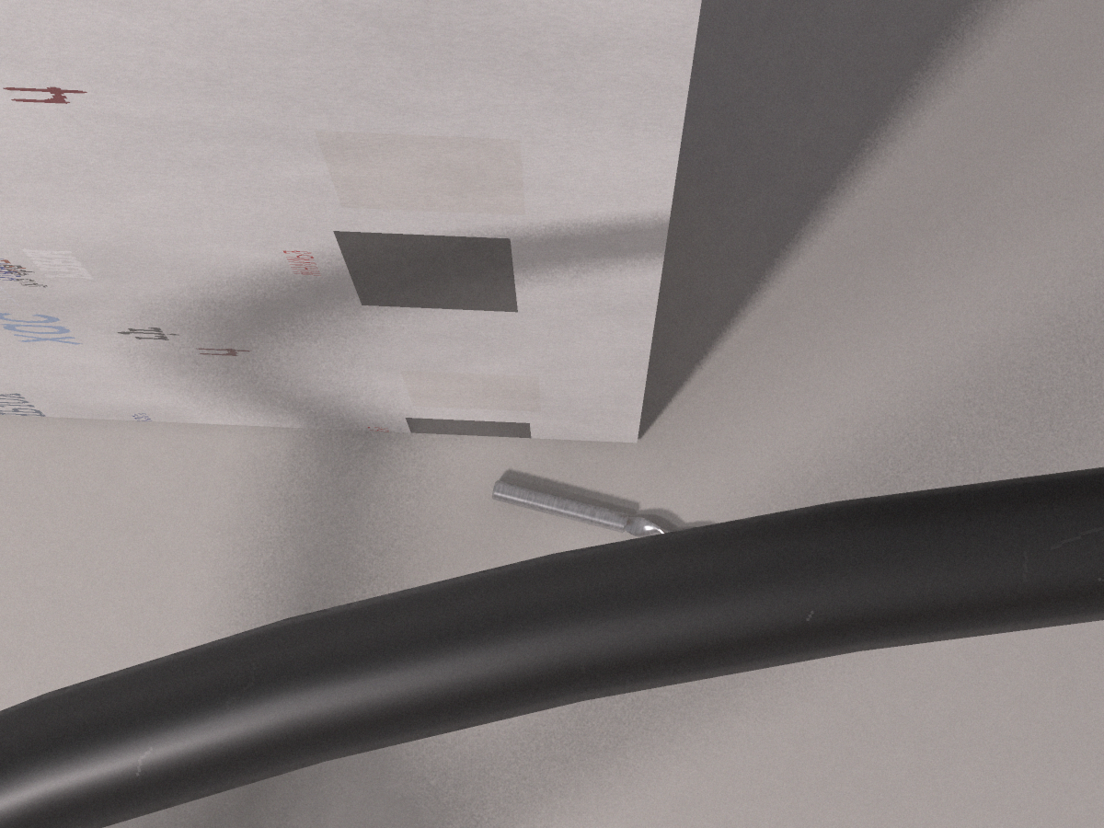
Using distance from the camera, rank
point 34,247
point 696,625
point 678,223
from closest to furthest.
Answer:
1. point 696,625
2. point 34,247
3. point 678,223

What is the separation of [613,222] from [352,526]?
0.654 feet

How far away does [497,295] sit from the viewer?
42.0cm

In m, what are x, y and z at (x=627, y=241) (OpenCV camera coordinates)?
(0.008, -0.019, 0.379)

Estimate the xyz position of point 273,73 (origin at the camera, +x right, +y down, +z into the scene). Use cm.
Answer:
(-2.4, -3.0, 30.5)

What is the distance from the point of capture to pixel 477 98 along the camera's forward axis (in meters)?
0.311

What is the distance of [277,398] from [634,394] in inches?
2.29

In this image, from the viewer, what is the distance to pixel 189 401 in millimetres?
534

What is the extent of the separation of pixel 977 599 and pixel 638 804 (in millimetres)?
253

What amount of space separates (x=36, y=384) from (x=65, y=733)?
20.7 centimetres

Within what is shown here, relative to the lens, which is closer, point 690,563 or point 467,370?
point 690,563

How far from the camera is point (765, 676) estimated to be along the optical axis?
55.7 centimetres

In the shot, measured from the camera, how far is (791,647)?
0.310 metres

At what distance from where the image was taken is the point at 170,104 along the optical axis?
1.049 feet

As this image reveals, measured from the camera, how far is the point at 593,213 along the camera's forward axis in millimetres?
364

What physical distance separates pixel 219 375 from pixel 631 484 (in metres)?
0.085

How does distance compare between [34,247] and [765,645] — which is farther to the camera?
[34,247]

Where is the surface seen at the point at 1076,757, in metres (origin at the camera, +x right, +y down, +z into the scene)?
(0.083, 0.054, 0.555)

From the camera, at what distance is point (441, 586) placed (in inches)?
12.44

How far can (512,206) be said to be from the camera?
0.362m

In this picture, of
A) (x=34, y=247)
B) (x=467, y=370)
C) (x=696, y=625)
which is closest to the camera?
(x=696, y=625)

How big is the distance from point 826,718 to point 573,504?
2.07 inches

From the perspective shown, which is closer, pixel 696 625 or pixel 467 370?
pixel 696 625
